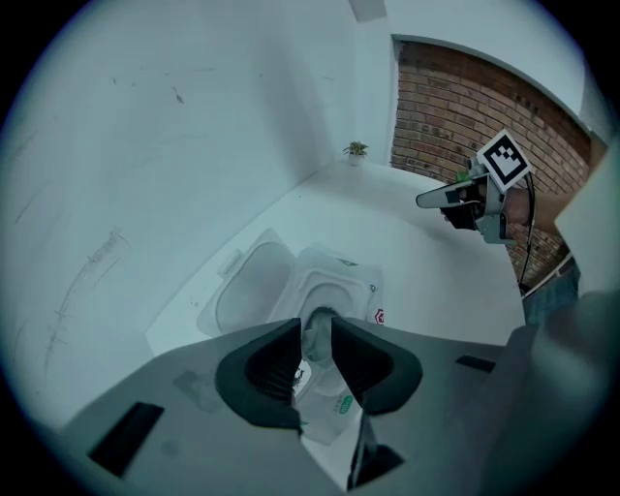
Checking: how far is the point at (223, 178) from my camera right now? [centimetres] 21.4 cm
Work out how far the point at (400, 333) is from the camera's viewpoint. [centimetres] 6.9 cm
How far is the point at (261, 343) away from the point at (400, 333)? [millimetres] 76 mm
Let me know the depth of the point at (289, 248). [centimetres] 24.4 cm
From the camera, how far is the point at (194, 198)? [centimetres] 18.4 cm
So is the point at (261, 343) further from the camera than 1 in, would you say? Yes
